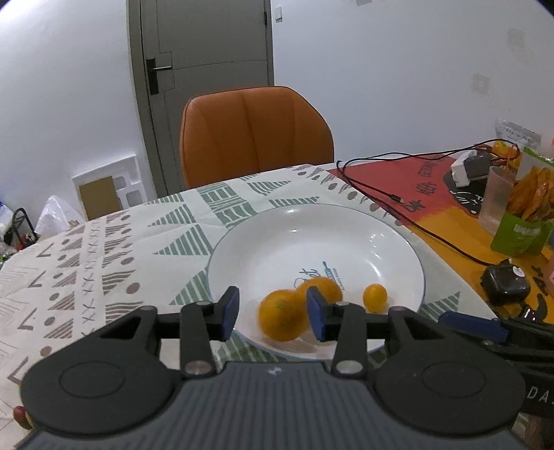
In this photo, of the white plate seen at (398, 238) and the blurred orange seen at (282, 320), the more distant one is the white plate.
Along the camera's viewing axis, the small kumquat seen at (374, 297) is 21.2 cm out.
The orange chair seen at (254, 138) sits deeper in the scene than the plastic cup seen at (495, 200), by 43.9 cm.
The range from the camera to point (131, 193) is 145.2 cm.
The plastic cup seen at (495, 200) lies at a distance from the white plate seen at (398, 238) of about 22.9 cm.
Measured from the camera, the closer of point (83, 261) and point (115, 293) is point (115, 293).
Measured point to point, the blurred orange seen at (282, 320) and the small kumquat seen at (374, 297) are 9.5 cm apart.
